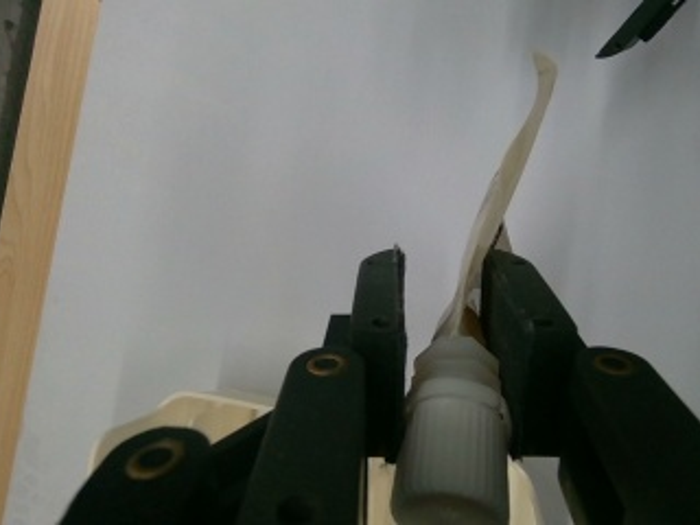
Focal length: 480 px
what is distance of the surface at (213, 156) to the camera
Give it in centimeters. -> Around 36.0 centimeters.
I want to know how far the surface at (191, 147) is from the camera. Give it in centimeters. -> Around 36.6 centimeters.
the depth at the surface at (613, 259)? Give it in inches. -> Around 10.6 inches.
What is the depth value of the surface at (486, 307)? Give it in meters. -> Around 0.107 meters.
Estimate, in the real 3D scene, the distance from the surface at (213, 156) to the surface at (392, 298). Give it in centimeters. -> Around 30.2 centimeters.
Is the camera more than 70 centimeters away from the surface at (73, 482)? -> No.
